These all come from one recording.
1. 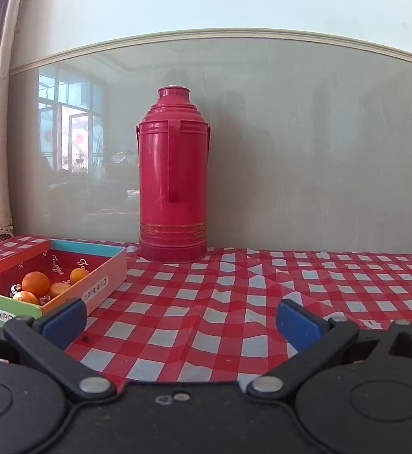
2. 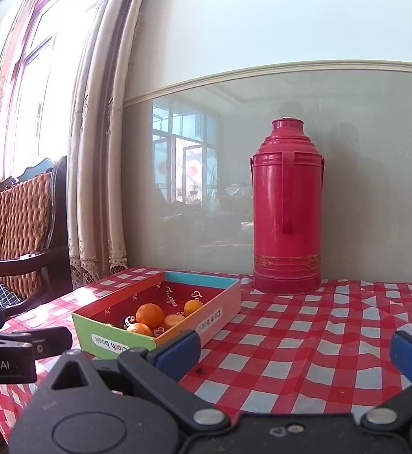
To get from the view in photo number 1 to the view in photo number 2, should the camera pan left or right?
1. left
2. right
1. left
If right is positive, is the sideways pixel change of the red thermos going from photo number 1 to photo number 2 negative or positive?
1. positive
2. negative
1. positive
